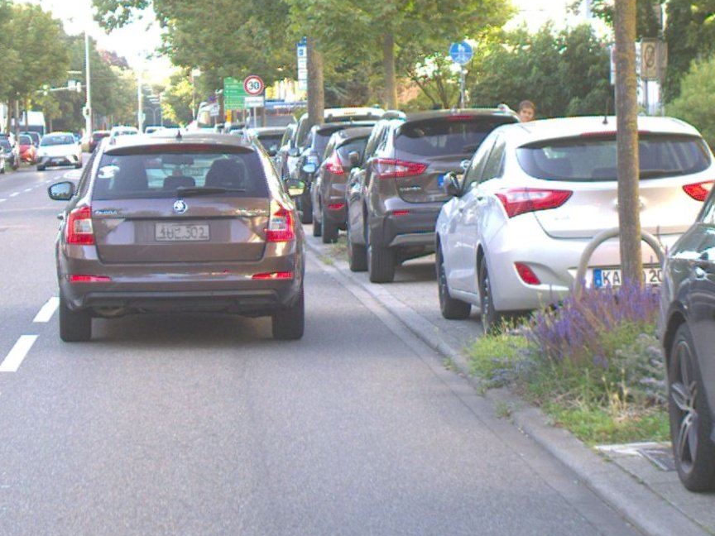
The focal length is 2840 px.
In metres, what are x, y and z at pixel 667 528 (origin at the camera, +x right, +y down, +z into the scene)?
(1.13, 0.95, 10.52)

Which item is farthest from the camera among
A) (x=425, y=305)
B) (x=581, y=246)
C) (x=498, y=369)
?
(x=425, y=305)

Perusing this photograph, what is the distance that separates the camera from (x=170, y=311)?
18759mm

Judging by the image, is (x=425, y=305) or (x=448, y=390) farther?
(x=425, y=305)

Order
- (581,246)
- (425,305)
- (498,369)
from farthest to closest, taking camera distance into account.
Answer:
1. (425,305)
2. (581,246)
3. (498,369)

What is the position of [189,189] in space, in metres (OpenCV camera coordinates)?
(-1.11, -0.52, 18.64)

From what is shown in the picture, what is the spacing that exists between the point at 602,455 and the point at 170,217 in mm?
6449

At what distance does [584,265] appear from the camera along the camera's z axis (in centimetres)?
1821

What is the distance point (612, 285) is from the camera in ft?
59.7

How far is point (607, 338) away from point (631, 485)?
3.29 m

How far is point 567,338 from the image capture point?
15.2 meters

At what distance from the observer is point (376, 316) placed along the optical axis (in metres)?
21.8

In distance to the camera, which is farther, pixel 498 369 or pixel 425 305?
pixel 425 305

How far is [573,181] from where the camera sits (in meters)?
18.4

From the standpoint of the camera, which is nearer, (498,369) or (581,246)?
(498,369)

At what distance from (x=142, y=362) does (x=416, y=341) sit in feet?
7.63

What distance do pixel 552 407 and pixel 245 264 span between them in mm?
4141

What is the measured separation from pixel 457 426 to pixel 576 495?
263cm

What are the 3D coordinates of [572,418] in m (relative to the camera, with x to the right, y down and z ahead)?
(1.08, 0.75, 14.40)

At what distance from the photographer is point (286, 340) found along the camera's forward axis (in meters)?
19.7

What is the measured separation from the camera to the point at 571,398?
49.2ft

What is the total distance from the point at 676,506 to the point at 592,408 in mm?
3473

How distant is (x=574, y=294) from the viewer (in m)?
18.3
